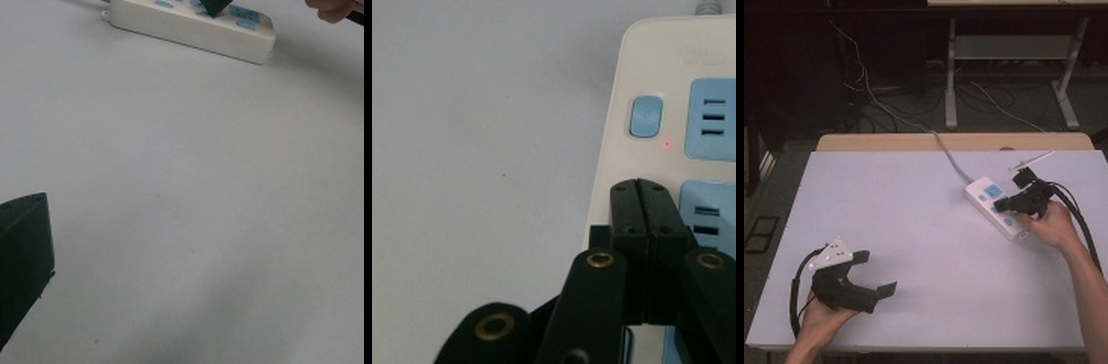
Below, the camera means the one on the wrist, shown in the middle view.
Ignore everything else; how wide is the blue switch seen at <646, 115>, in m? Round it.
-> 0.01 m.
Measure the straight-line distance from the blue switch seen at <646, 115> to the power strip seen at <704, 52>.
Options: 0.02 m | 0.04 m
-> 0.04 m
